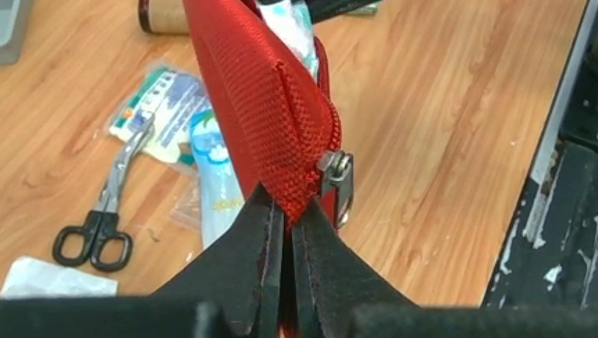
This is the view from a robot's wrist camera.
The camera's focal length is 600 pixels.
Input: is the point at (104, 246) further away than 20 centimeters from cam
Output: yes
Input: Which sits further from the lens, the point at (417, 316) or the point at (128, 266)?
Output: I think the point at (128, 266).
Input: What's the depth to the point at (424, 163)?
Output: I'd estimate 51.4 centimeters.
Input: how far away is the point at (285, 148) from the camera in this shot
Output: Roughly 11.9 centimeters.
